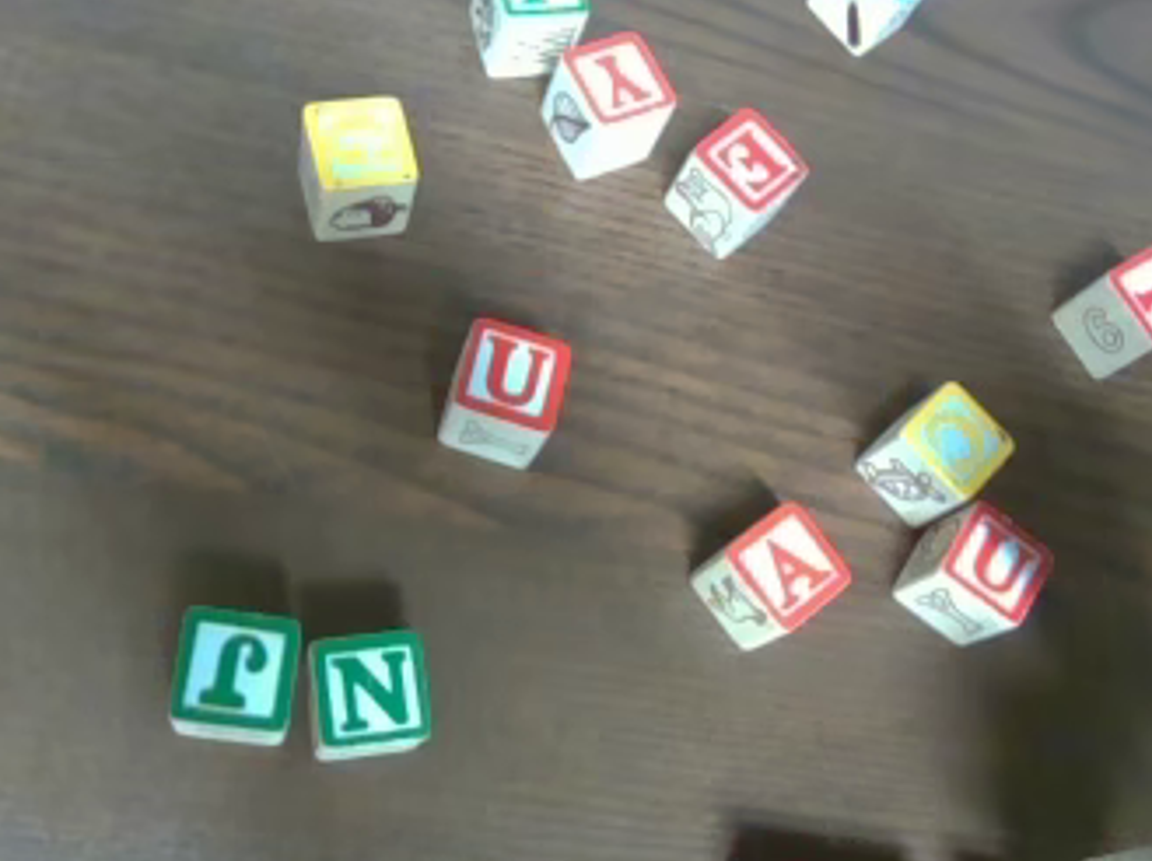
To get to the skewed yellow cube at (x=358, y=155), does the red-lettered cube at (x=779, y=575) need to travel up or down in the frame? up
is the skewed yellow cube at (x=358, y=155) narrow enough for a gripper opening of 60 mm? Yes
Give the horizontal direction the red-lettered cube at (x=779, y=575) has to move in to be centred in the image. left
